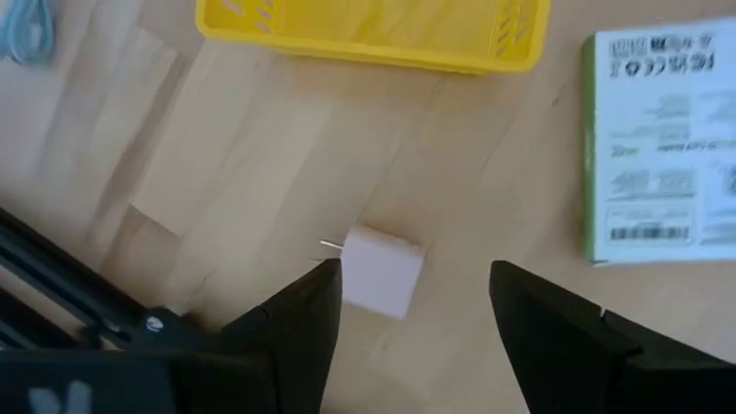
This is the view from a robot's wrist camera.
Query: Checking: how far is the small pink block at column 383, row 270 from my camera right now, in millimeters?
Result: 205 millimeters
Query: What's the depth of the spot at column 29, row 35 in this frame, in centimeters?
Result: 23.4 centimeters
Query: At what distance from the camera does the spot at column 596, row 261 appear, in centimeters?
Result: 19.9 centimeters
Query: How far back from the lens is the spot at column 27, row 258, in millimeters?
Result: 246 millimeters
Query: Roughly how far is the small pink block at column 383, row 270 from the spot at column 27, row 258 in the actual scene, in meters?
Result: 0.240 meters
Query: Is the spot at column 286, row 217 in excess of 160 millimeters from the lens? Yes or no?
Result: Yes
